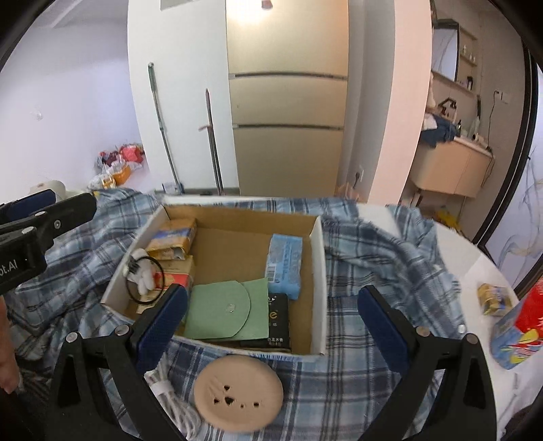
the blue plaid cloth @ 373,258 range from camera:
26 centimetres
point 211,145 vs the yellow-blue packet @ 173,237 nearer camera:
The yellow-blue packet @ 173,237
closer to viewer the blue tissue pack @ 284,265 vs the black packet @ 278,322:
The black packet
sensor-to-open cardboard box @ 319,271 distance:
23 centimetres
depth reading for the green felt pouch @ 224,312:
20 centimetres
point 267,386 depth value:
14 centimetres
